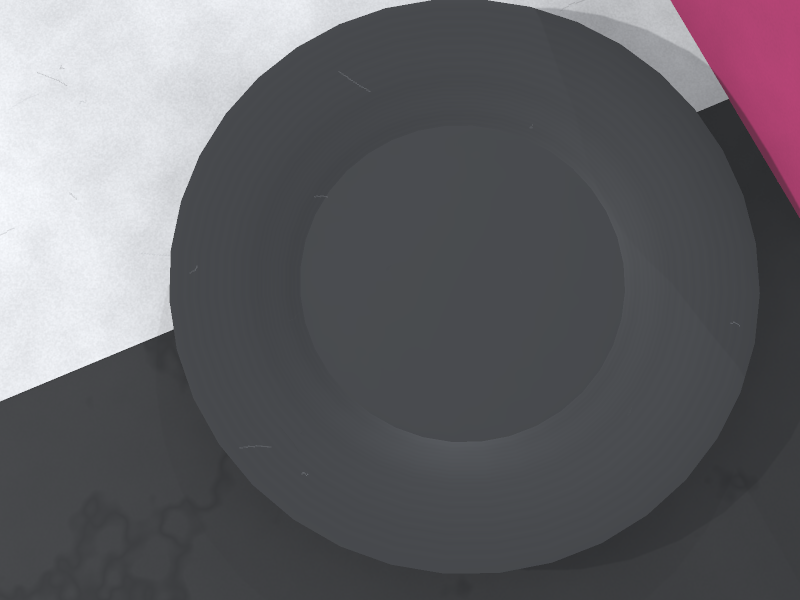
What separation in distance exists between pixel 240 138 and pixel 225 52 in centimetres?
3.8

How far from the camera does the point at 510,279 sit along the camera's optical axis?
1.209ft

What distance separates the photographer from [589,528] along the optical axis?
13.48 inches

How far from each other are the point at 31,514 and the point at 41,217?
9.4 cm

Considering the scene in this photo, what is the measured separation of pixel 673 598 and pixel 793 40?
0.551 feet

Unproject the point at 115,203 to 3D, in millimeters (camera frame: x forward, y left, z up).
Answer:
(377, 92, 31)

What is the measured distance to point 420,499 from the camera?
0.347m

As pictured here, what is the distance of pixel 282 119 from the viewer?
370mm

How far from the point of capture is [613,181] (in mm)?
372

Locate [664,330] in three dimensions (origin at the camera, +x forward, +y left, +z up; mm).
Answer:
(359, -82, -9)

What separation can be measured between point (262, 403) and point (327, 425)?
2.1cm

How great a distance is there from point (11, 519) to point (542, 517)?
0.161 m

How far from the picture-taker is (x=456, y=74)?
37.6cm

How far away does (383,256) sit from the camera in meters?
0.370

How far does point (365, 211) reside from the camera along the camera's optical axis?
0.373 m

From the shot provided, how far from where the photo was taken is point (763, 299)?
372mm

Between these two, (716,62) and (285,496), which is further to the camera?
(716,62)

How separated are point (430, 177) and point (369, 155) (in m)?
0.021

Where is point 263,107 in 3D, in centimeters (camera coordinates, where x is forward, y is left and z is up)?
(37.0, 4.3, 6.1)
